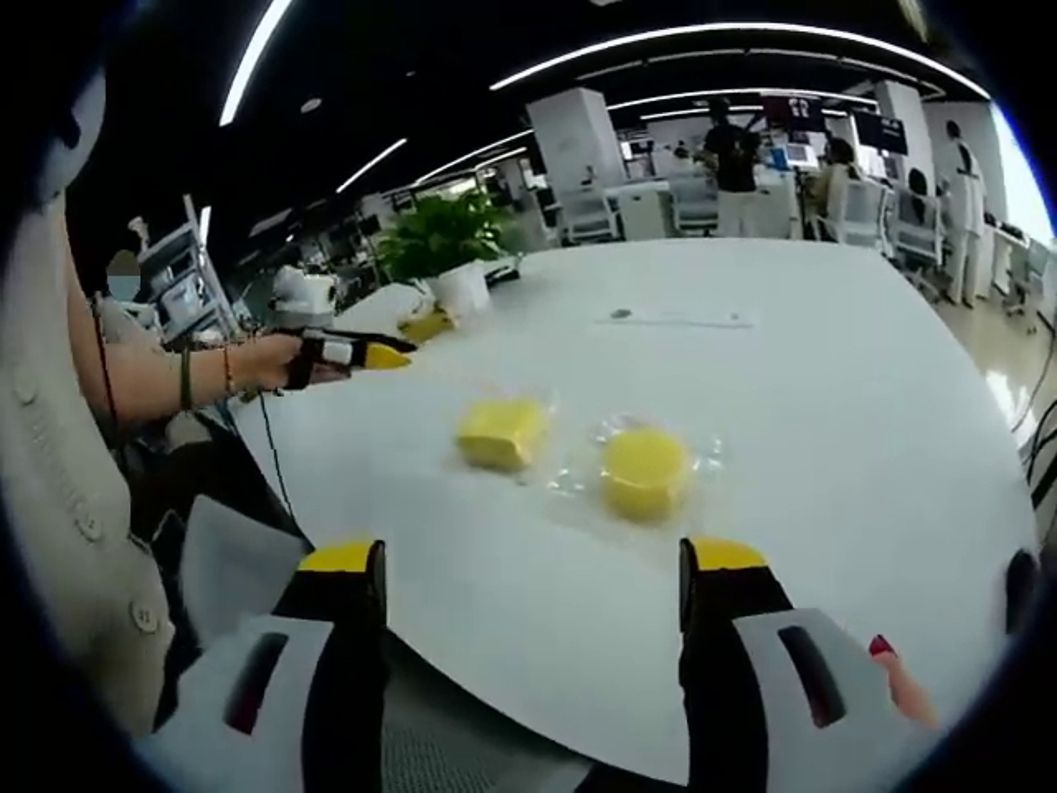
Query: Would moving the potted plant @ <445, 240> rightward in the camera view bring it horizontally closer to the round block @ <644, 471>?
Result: yes
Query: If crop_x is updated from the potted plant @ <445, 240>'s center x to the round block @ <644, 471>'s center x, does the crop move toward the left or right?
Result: right
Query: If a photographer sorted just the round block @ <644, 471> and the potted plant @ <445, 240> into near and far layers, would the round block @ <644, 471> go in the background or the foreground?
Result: the foreground
